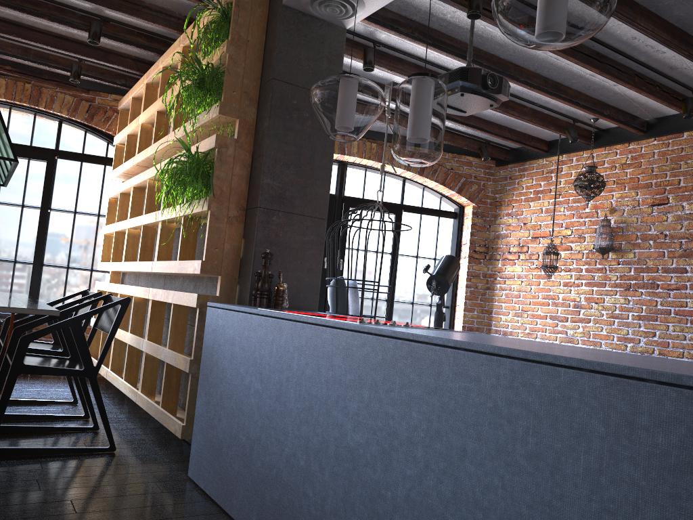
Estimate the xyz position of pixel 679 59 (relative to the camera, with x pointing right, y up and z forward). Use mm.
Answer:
(2215, 1355, 3987)

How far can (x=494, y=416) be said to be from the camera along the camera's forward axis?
1.30 meters

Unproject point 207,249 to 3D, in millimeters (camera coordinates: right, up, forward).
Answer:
(-709, 73, 3061)

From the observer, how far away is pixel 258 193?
10.1ft

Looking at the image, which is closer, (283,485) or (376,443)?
(376,443)

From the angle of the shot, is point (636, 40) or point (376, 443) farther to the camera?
point (636, 40)

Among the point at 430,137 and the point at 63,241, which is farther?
the point at 63,241

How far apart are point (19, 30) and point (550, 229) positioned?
4893mm

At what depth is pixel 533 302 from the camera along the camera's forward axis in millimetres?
6018

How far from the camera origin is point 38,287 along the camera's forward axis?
5528 mm

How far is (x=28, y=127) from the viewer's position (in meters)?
38.6

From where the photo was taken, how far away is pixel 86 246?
40125 mm

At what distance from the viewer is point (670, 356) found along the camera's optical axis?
4807 millimetres

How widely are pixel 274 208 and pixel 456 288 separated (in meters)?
4.02

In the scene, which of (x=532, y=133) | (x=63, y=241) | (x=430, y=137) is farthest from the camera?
(x=63, y=241)

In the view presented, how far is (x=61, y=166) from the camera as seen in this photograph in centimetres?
3950

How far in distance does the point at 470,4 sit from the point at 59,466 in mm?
3144

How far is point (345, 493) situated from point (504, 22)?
1.48m

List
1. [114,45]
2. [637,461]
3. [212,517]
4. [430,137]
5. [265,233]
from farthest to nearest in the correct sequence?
[114,45], [265,233], [212,517], [430,137], [637,461]

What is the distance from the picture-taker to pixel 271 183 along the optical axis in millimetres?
3082

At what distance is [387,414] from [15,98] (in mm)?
5259

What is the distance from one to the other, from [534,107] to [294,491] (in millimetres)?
4180

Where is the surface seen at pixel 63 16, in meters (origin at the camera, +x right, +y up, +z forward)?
(-1.95, 1.70, 4.13)
